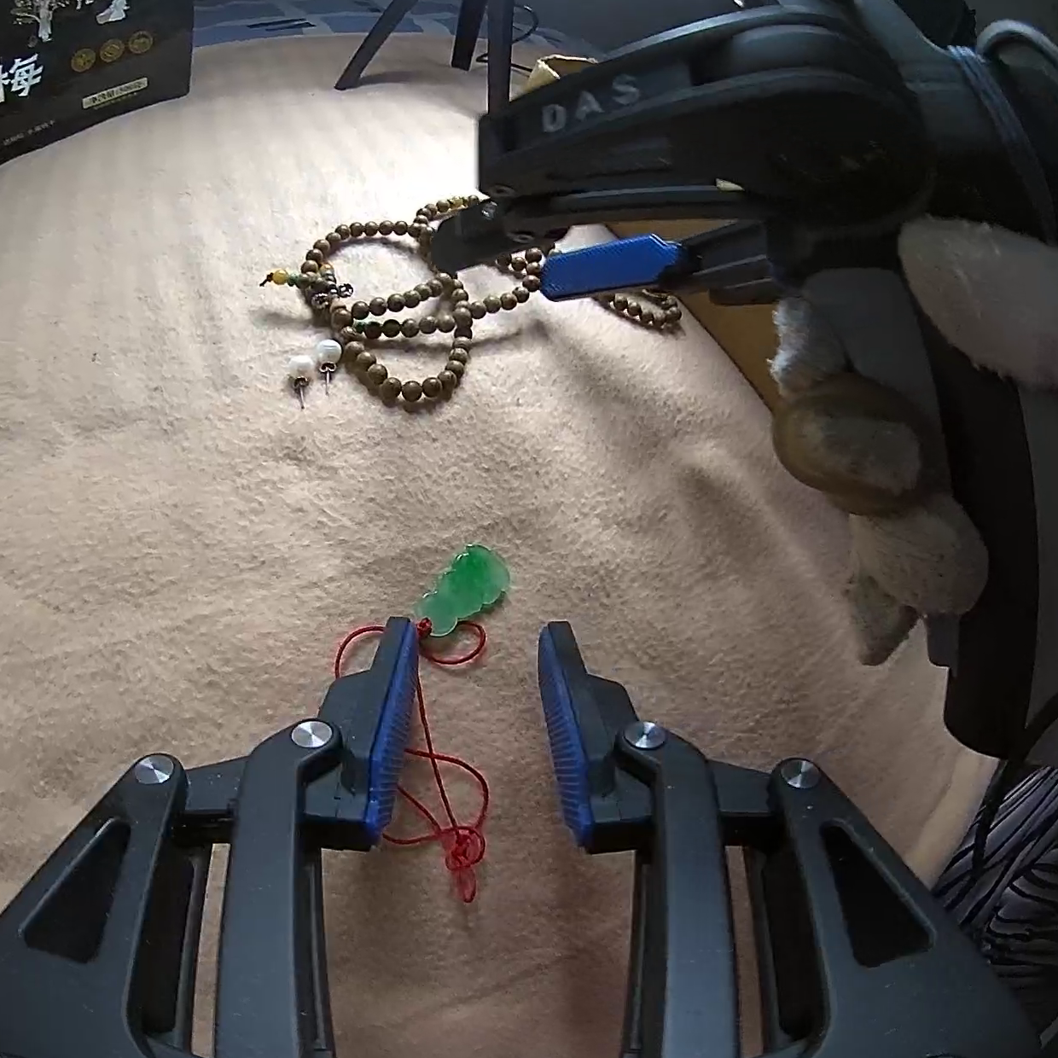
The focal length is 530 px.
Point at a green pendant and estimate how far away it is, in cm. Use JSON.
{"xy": [468, 591], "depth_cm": 14.7}
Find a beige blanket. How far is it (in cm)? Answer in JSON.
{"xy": [46, 476], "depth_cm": 12.6}
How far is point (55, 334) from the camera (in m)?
0.15
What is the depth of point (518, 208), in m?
0.11
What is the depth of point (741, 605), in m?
0.17
